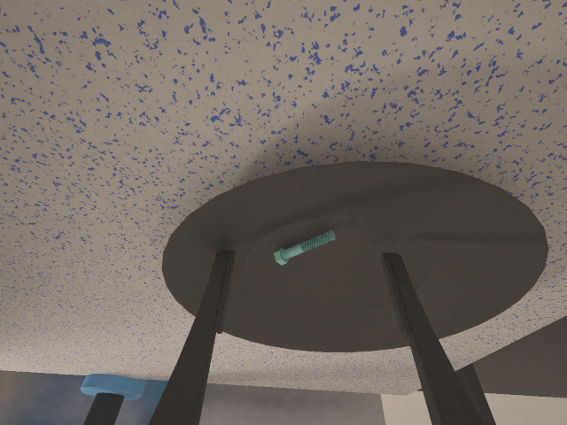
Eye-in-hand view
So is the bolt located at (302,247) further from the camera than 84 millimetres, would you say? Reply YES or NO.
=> YES
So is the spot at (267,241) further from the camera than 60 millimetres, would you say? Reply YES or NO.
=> YES
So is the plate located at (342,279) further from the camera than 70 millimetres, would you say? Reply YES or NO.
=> YES
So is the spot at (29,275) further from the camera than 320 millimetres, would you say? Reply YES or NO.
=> NO
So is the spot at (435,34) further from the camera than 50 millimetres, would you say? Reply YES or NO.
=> YES
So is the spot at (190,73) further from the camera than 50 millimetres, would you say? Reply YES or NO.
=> YES
